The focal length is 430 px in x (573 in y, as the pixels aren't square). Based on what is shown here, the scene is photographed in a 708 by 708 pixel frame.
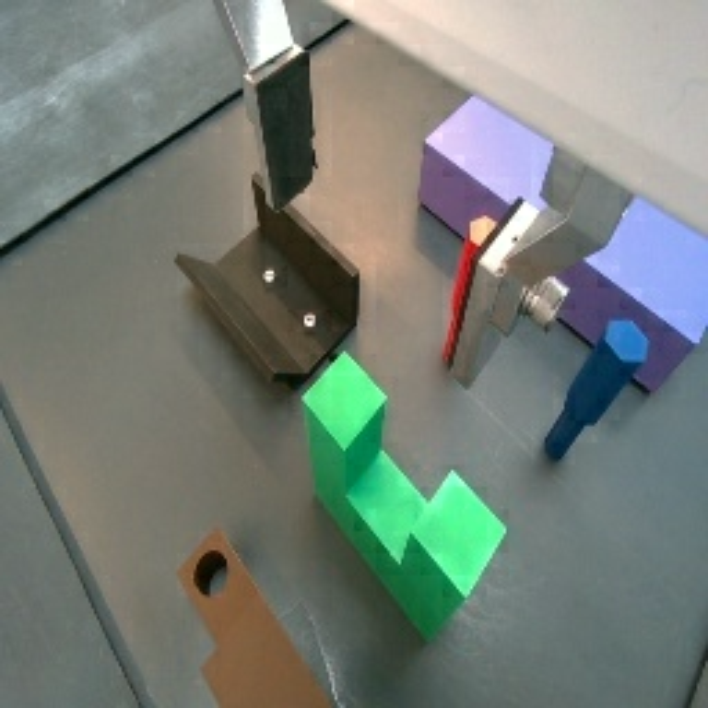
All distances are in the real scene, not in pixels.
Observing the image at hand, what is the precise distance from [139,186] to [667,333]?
1.512 feet

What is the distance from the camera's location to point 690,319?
0.288 meters

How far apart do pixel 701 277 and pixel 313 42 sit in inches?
17.88

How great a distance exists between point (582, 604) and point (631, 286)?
16.6cm

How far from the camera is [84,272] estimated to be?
0.380 metres

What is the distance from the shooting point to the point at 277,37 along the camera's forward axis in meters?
0.123

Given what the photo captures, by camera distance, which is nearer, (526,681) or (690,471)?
(526,681)

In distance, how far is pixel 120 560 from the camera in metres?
0.276

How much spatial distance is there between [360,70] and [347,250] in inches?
8.77

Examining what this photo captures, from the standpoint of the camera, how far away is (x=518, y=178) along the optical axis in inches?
13.76

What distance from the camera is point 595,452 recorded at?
1.005ft

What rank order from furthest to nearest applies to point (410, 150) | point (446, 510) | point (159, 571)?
point (410, 150)
point (159, 571)
point (446, 510)

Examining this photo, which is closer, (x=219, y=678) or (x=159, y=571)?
(x=219, y=678)

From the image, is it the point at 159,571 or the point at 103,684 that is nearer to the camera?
the point at 103,684

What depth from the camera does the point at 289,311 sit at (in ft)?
1.159

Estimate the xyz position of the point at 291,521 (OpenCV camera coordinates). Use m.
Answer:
(-0.036, 0.084, 0.287)

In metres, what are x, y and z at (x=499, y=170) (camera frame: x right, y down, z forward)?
(0.126, -0.114, 0.354)

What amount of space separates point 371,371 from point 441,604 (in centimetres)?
15.7

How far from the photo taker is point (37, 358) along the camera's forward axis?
342 millimetres

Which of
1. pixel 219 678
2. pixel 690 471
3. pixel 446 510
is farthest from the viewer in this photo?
pixel 690 471

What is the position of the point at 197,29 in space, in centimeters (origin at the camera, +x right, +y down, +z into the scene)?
(-16.0, -26.4, 46.3)

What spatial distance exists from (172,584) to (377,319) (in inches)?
8.14

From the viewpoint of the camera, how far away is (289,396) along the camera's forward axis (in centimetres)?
32.7
